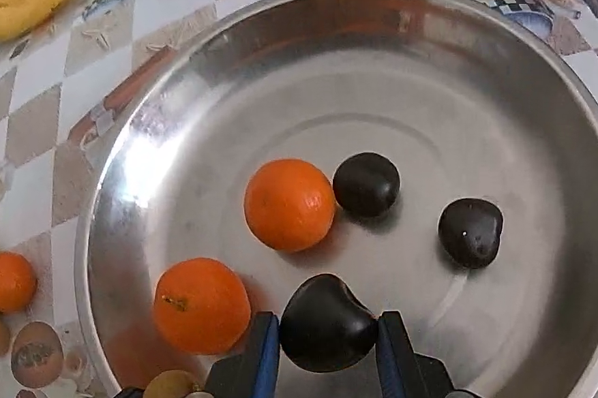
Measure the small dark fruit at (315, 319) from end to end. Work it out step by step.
Real span ≈ 2.7 cm
Edge pixels: (293, 294), (355, 363)
Span in pixels = √((355 - 293)² + (363 - 294)²) = 93 px
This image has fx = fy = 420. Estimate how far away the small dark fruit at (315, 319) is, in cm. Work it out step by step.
Depth = focal length × real span / span in pixels = 420 × 2.7 / 93 = 12.2 cm
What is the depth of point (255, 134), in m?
0.20
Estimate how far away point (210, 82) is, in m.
0.20
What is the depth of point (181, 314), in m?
0.15
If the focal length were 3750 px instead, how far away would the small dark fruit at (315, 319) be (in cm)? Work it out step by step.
Depth = focal length × real span / span in pixels = 3750 × 2.7 / 93 = 108.9 cm
